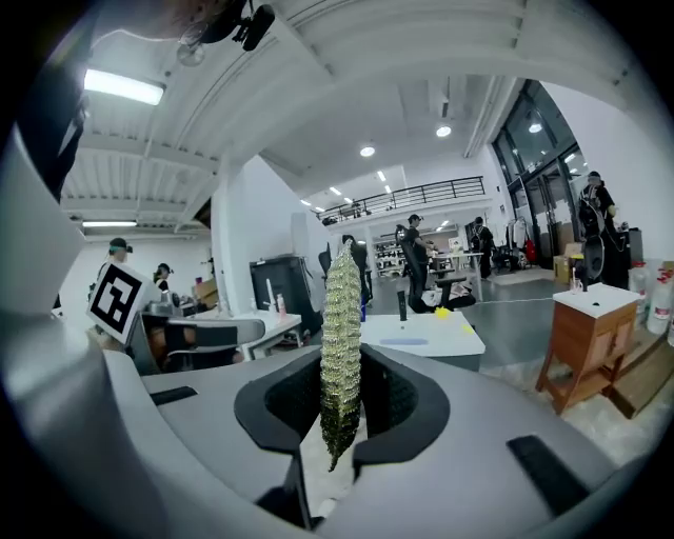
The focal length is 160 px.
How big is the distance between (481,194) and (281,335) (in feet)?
23.561

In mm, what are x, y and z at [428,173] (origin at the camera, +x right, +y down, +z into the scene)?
(3308, -3793, 5358)

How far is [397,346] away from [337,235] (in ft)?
3.940

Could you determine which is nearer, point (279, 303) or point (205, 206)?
point (279, 303)

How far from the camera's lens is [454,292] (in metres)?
1.104

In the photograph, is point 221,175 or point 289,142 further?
point 289,142

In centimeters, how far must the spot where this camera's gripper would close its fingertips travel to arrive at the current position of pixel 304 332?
186.7

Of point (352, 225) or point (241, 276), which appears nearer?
point (241, 276)

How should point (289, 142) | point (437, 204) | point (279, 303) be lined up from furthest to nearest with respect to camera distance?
point (437, 204), point (289, 142), point (279, 303)

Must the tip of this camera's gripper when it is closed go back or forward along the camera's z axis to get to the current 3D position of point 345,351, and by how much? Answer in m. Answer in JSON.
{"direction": "back", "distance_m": 0.032}

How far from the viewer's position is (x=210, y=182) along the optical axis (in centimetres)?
182.1

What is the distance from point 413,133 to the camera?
13.879ft

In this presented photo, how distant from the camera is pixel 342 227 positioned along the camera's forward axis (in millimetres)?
7033

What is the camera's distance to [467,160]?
15.077 feet

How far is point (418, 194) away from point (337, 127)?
12.511 feet

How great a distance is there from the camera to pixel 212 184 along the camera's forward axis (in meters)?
1.879

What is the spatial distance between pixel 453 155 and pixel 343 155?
436.3cm

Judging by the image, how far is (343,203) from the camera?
23.456 feet

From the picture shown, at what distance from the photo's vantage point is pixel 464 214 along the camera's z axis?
16.201ft

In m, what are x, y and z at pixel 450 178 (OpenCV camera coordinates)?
(4.076, -3.488, 5.017)

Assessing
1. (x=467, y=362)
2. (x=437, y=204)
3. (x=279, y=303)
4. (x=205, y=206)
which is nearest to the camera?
(x=467, y=362)

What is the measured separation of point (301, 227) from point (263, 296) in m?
1.535

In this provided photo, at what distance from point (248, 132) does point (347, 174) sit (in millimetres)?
5627

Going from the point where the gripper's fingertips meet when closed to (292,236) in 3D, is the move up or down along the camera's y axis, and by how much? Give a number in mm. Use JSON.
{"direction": "up", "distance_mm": 645}

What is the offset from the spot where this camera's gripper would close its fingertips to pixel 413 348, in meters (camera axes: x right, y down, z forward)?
(0.297, 0.289, 0.496)

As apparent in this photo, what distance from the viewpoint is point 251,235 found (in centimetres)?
203.7

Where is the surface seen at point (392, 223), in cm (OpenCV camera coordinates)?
(192.7, -181.7, 619.1)
